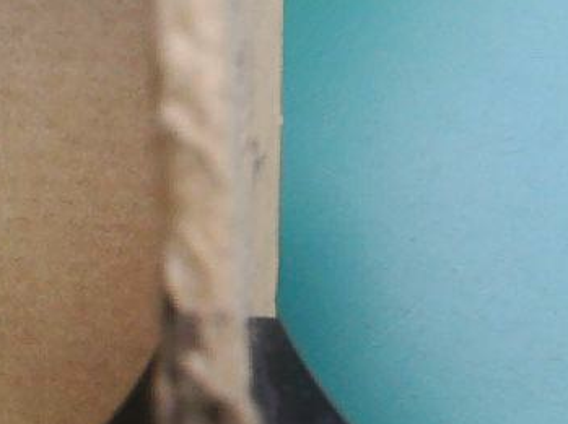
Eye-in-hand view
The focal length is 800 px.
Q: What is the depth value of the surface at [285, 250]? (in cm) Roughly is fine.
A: 34 cm
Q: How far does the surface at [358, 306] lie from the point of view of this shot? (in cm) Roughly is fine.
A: 33 cm
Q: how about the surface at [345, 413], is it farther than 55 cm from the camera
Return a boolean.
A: false
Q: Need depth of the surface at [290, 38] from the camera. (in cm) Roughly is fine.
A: 35 cm
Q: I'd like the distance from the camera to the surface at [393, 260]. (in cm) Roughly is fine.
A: 33 cm
